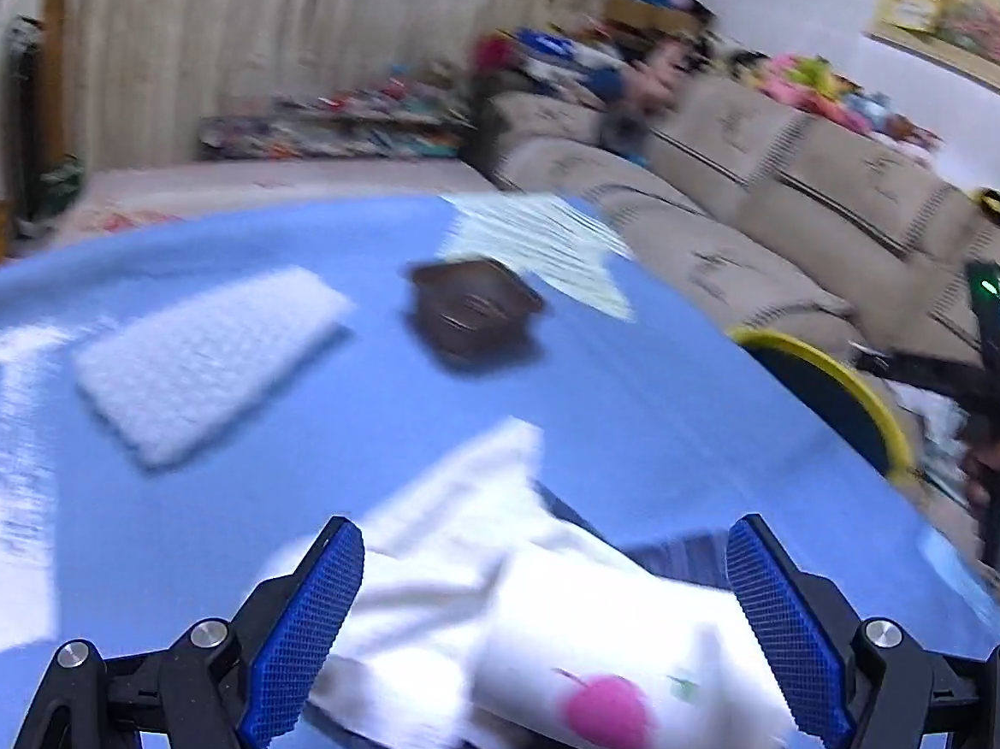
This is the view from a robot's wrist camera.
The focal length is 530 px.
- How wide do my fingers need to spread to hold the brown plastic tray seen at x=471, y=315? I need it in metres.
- Probably around 0.079 m.
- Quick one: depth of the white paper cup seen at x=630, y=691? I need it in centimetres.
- I'd say 11.7 cm.
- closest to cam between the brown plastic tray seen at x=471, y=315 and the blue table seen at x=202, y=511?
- The blue table is in front.
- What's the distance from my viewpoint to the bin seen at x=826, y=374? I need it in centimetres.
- It's about 54.4 cm away.
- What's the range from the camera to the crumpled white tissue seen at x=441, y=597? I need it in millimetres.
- Roughly 160 mm from the viewpoint.
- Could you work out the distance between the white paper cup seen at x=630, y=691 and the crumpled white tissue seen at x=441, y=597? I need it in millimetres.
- They're about 70 mm apart.
